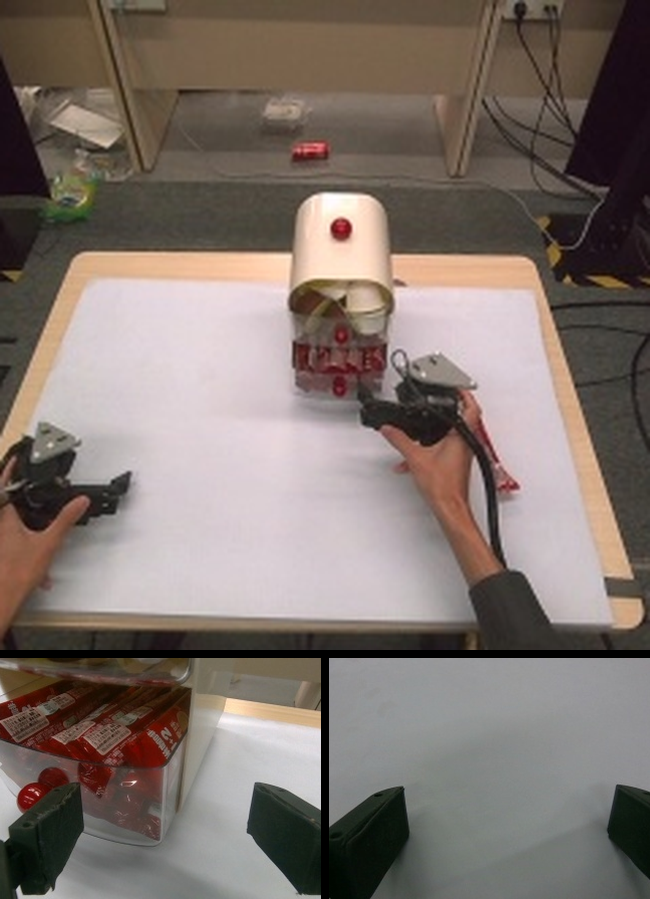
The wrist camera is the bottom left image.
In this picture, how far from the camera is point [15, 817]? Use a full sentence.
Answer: The range from the camera to point [15, 817] is 164 millimeters.
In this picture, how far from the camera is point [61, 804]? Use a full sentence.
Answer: The range from the camera to point [61, 804] is 72 millimeters.
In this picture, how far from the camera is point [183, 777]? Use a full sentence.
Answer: The range from the camera to point [183, 777] is 125 millimeters.
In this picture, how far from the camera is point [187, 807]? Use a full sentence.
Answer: The range from the camera to point [187, 807] is 175 millimeters.
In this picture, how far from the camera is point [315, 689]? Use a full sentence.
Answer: The range from the camera to point [315, 689] is 1360 millimeters.
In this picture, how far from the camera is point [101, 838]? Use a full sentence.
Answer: The range from the camera to point [101, 838] is 153 millimeters.
